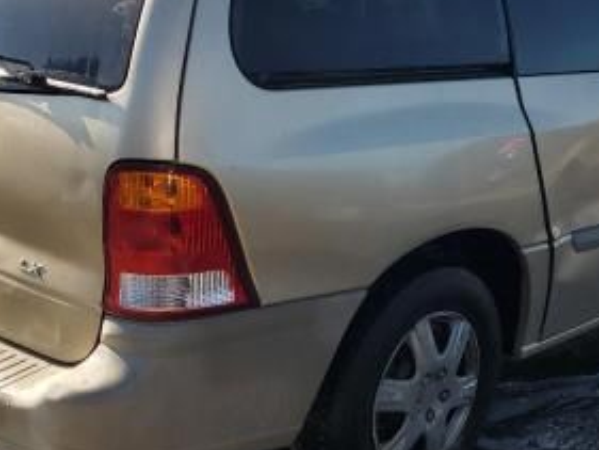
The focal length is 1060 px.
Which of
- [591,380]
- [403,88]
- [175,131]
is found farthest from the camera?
[591,380]

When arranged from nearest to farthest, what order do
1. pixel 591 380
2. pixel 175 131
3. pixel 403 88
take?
pixel 175 131 → pixel 403 88 → pixel 591 380

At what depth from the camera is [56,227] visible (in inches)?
90.6

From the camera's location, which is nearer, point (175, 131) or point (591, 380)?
point (175, 131)

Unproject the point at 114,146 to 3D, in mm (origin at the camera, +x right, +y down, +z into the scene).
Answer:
(-378, -162, 2177)

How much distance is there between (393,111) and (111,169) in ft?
2.37

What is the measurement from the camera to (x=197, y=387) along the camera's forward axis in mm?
2322

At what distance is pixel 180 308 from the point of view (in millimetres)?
2257

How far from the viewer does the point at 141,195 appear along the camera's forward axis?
86.2 inches

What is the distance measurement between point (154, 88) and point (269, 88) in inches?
10.8

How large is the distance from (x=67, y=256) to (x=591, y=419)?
1.99 m

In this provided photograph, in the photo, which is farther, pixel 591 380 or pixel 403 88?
pixel 591 380

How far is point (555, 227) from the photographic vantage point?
3.05 metres

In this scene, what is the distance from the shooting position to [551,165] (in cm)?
296

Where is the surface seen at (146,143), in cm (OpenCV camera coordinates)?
(-31, -17, 216)

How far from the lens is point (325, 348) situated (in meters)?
2.52

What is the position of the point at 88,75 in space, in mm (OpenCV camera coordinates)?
(-449, -319, 2260)

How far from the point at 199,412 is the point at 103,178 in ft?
1.84

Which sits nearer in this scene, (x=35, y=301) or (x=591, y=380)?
(x=35, y=301)

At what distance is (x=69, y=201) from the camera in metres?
2.26

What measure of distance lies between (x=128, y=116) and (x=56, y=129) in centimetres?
19

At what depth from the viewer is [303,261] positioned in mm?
2387

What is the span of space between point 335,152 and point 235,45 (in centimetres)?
34
